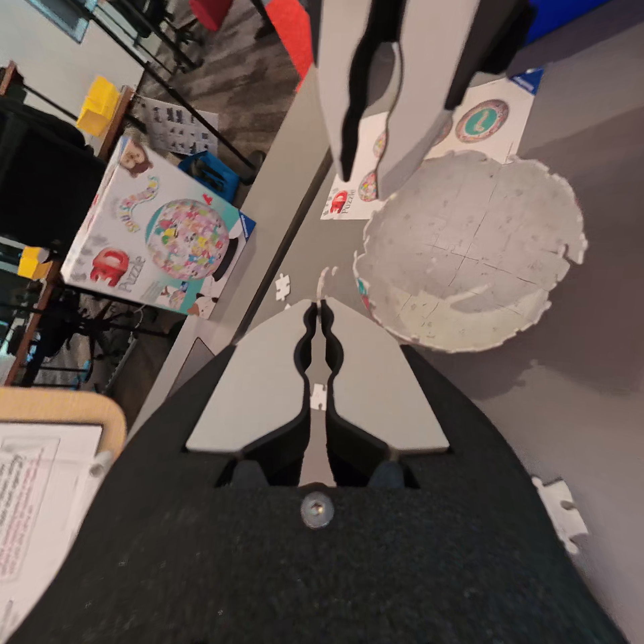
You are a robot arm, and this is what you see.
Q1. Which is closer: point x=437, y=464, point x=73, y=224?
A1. point x=437, y=464

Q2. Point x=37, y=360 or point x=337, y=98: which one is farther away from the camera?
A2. point x=37, y=360

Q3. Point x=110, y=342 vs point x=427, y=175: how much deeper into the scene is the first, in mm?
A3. approximately 2301 millimeters

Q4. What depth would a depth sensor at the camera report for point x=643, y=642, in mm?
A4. approximately 144 millimeters

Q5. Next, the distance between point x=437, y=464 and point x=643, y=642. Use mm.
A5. approximately 218 millimeters

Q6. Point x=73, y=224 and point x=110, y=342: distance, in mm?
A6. approximately 1589 millimeters

